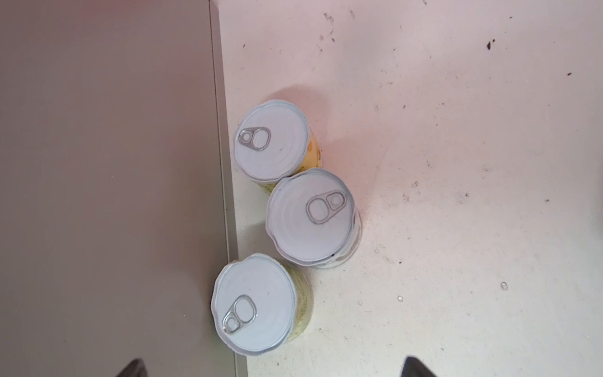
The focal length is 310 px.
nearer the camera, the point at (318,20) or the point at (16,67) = point at (16,67)
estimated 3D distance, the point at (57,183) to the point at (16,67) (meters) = 0.056
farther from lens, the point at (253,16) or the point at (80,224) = point at (253,16)
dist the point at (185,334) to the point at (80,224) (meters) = 0.113
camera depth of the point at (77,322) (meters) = 0.144
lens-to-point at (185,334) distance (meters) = 0.222
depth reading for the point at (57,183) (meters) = 0.149
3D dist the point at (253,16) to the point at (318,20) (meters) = 0.091
